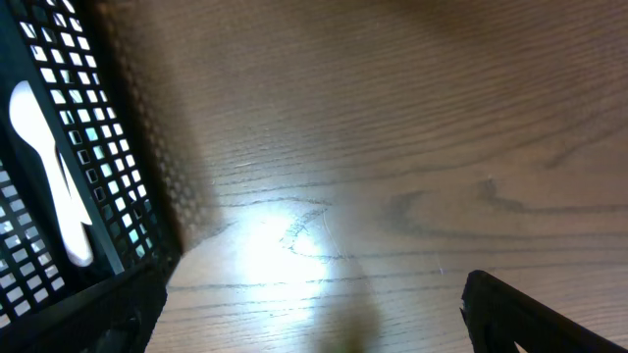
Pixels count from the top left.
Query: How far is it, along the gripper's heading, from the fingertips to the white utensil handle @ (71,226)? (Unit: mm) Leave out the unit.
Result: 153
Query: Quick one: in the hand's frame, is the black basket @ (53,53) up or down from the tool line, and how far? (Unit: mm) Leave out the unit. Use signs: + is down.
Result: -59
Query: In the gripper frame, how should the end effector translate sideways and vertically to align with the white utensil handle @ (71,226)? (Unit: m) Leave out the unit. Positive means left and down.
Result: (0.205, 0.081)
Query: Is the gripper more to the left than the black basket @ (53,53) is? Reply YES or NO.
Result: NO
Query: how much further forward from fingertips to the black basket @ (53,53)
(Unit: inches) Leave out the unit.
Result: 5.0
